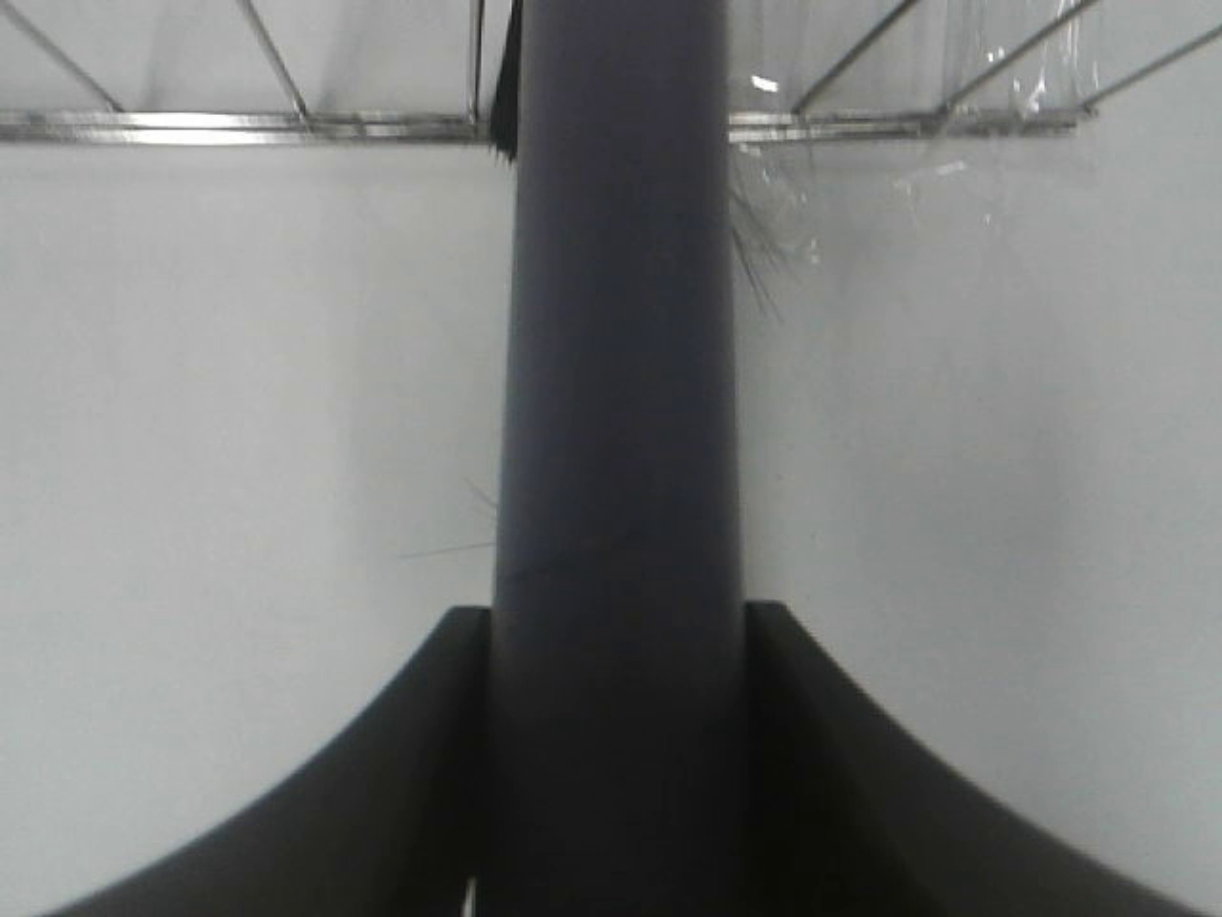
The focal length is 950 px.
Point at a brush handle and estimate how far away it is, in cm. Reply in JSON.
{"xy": [617, 725], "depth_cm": 9.6}
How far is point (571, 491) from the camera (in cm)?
10.3
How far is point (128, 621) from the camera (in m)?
0.221
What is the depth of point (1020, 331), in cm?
24.6
